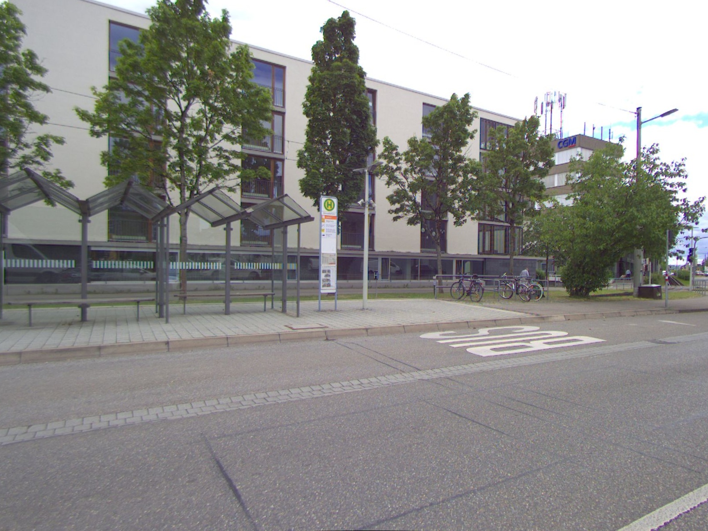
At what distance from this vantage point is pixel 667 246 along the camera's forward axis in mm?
17737

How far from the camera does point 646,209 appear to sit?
1630 centimetres

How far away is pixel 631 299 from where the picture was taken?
18083mm

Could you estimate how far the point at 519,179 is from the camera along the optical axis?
26.4 meters

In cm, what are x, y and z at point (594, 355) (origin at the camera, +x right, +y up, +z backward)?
(431, -155, -763)

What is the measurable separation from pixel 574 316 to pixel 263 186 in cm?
2128

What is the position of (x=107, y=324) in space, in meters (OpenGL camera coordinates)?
(-4.83, -1.11, -8.74)

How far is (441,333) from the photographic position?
31.5ft

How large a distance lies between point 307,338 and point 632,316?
10.7m

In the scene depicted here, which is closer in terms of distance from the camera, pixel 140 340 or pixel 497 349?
pixel 140 340

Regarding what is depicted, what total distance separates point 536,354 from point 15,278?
21.4 m

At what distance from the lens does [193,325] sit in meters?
8.98

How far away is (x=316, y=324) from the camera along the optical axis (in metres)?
9.39

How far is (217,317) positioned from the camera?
10.1 meters

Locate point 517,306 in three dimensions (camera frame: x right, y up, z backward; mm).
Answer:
(5245, -1273, -13719)

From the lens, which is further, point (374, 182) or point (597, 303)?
point (374, 182)

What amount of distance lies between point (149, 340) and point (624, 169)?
1812cm

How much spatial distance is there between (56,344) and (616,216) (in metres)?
20.3

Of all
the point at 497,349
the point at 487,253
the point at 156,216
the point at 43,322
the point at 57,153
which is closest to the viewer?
the point at 497,349

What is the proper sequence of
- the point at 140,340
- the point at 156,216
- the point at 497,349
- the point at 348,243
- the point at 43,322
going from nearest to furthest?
the point at 140,340 < the point at 497,349 < the point at 43,322 < the point at 156,216 < the point at 348,243

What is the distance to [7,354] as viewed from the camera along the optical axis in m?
6.54

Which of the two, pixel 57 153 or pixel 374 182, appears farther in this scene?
pixel 374 182

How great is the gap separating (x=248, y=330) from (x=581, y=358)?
6101 mm
